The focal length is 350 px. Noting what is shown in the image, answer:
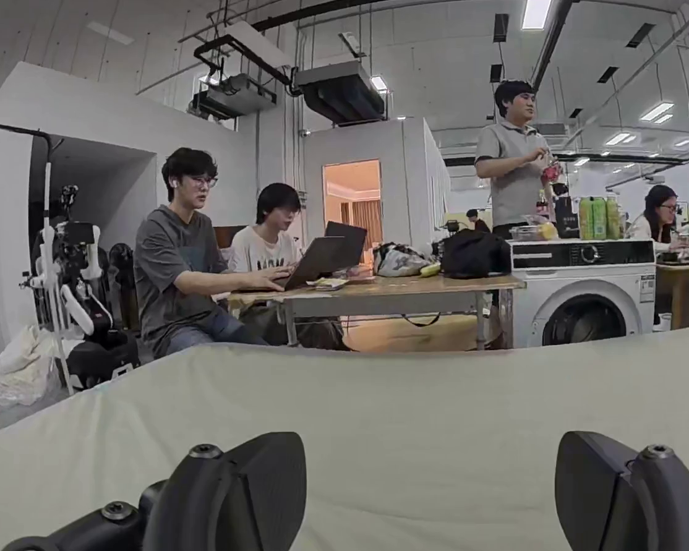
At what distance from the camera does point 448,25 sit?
5.481 m

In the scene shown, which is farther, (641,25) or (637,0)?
(641,25)

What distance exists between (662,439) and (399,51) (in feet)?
26.862

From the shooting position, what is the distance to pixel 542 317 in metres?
1.124

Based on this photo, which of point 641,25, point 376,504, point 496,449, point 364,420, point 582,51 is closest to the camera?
point 376,504

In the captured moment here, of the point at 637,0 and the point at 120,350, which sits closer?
the point at 120,350

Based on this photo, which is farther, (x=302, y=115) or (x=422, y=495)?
(x=302, y=115)

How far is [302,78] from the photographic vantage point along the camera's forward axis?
4936 millimetres

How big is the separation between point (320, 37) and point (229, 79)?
2217 millimetres

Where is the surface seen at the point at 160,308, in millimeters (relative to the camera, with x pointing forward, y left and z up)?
(1338, 758, -131)

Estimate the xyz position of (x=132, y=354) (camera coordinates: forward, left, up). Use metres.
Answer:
(2.407, 1.653, -0.582)

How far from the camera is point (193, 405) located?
0.665 metres

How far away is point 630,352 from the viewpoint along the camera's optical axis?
25.96 inches

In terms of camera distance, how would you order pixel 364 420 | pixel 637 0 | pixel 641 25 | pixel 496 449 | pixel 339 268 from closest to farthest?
pixel 496 449, pixel 364 420, pixel 339 268, pixel 637 0, pixel 641 25

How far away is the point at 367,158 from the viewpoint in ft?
20.322

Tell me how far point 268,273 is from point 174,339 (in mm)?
493

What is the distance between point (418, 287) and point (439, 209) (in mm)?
6176

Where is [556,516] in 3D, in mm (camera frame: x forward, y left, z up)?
(270, -210, -263)

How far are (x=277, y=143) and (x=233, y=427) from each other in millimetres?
6147

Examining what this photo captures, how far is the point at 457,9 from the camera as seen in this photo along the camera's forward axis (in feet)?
16.366

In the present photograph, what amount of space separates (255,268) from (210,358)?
0.767 meters

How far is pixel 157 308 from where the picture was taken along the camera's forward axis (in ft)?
4.392

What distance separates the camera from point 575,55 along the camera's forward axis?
5.688 m
